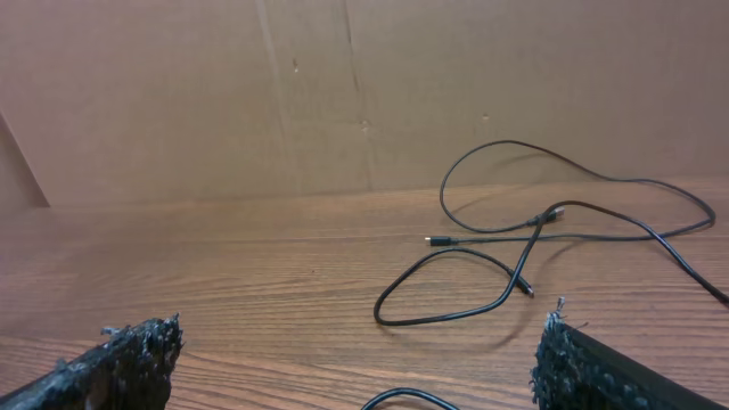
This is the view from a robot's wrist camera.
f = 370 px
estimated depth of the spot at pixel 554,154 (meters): 0.56
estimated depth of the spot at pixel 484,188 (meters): 0.60
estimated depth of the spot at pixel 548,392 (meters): 0.09
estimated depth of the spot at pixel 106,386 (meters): 0.07
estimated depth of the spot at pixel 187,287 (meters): 0.47
